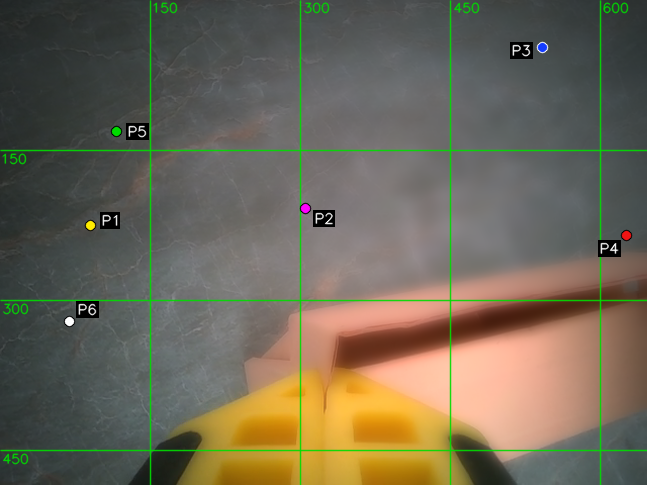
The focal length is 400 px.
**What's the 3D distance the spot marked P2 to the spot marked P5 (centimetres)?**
10.8

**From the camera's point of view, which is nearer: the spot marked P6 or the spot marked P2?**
spot marked P6

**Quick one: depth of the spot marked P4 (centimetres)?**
30.5

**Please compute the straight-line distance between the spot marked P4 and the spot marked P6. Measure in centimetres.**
37.7

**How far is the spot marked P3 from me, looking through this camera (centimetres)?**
31.5

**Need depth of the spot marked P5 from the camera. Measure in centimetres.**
20.7

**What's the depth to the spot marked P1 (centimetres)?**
19.5

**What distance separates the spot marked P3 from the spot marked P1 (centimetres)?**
34.9

